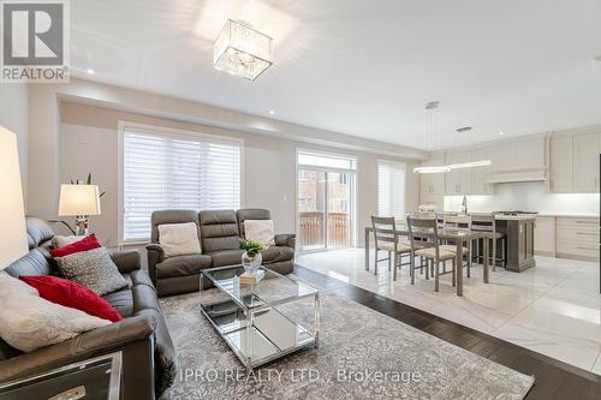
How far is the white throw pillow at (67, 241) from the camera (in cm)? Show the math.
Endpoints: (51, 242), (85, 236)
Physical span ≈ 31.8 cm
Span in pixels = sqrt((85 - 51)^2 + (242 - 236)^2) = 35 px
Focal length ≈ 260 px
Distance from the camera = focal length * physical span / span in pixels = 260 * 31.8 / 35 = 236.2 cm
